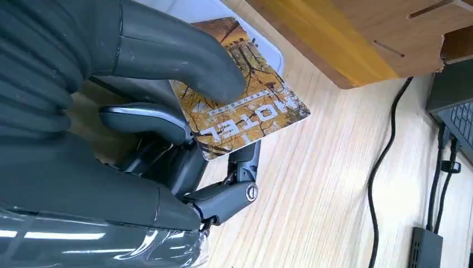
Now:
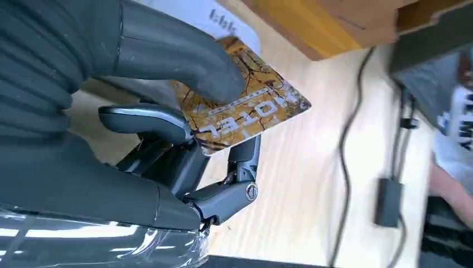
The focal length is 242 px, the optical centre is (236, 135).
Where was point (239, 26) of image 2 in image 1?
[264, 46]
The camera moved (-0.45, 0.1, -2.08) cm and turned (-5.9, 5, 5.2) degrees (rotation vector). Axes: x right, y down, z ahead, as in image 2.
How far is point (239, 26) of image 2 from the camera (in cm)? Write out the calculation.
Same point in image 1: (264, 46)
Lens distortion: small
Without the rotation = (264, 46) rotated by (5.9, -5, -5.2) degrees = (234, 16)
Shift in y = 16 - 26 = -10 px
Pixels from centre = 16 - 135 = -119 px
Depth = (focal length · move down - pixels from centre · move ahead) / shift = (242 · 0.1 - (-119) · (-2.08)) / (-10) = (24.2 - 247.52) / (-10) = -223.32 / (-10) = 22.3 cm
